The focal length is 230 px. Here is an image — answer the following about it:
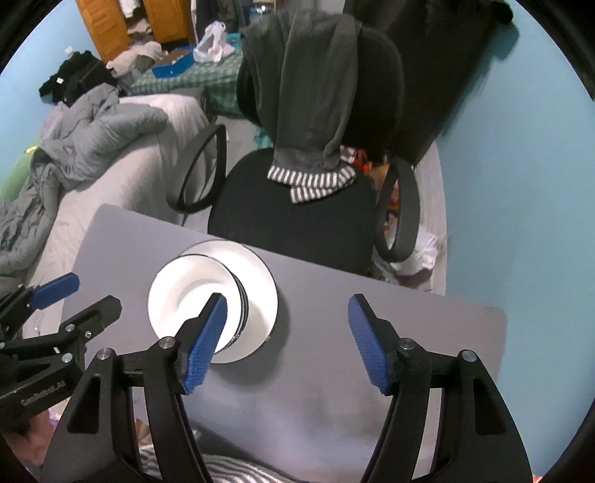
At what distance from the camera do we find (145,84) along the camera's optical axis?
40.33 inches

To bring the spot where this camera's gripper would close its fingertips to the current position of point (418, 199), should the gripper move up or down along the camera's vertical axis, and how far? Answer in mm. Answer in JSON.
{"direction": "up", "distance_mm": 128}

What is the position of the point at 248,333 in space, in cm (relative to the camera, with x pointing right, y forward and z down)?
(-4.8, 25.4, 10.8)

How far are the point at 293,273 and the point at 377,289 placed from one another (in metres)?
0.13

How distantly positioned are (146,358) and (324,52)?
1.883 ft

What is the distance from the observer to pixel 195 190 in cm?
108.3

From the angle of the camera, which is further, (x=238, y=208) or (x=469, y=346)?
(x=238, y=208)

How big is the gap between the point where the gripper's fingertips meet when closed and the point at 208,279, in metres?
0.12

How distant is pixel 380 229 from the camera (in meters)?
0.57

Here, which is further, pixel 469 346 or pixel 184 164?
pixel 184 164

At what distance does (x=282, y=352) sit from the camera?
0.29 metres

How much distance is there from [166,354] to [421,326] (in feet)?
1.15

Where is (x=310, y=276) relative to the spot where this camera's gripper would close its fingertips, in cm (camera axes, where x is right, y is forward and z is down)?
(3.0, 19.9, 1.3)

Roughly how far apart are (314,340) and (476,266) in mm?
480

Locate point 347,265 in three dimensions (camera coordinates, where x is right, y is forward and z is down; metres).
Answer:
(0.143, 0.553, 0.058)

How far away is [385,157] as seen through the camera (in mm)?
950

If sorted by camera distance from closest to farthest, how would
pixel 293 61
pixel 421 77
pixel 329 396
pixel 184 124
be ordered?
pixel 329 396
pixel 293 61
pixel 421 77
pixel 184 124

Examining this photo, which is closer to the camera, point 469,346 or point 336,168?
point 469,346

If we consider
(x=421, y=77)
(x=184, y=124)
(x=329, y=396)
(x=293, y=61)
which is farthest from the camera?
(x=184, y=124)

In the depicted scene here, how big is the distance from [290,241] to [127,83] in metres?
1.71

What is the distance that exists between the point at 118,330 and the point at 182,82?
1.37 metres

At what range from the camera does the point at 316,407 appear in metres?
0.26

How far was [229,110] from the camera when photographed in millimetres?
1245

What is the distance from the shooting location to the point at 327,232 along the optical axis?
581 millimetres

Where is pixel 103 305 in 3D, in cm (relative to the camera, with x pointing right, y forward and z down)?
(-10.7, 9.7, 3.7)

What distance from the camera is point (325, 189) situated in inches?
23.74

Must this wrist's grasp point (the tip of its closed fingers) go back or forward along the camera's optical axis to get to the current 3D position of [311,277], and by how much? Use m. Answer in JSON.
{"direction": "forward", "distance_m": 0.198}
